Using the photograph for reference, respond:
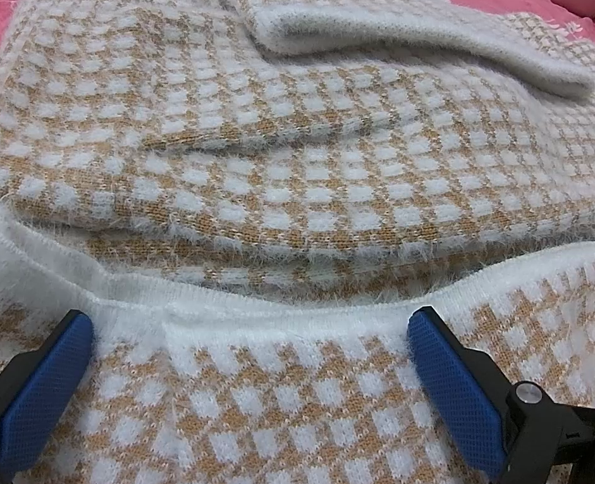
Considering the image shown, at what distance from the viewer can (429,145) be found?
13.5cm

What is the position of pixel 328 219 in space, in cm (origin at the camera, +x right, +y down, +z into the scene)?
(0.9, -0.7, 11.5)

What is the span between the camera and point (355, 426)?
9.4cm

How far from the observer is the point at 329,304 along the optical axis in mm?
118

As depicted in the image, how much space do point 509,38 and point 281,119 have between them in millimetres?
150

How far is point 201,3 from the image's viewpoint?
0.191m

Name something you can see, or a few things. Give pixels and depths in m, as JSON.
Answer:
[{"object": "fuzzy tan-and-white checked sweater", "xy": [310, 158], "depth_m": 0.132}]

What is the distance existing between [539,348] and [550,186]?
0.066m

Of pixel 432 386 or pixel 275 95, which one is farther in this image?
pixel 275 95

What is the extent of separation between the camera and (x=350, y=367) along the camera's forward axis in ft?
0.334

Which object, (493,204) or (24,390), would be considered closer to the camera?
(24,390)

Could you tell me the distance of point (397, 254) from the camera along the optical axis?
0.117m

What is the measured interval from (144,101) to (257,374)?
0.102 meters

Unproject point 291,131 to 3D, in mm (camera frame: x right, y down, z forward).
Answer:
(-2, -38, 133)

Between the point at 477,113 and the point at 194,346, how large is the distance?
0.134 meters

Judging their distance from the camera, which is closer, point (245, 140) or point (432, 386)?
point (432, 386)

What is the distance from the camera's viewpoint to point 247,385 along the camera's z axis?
0.318 feet

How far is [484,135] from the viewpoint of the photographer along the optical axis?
0.136 m
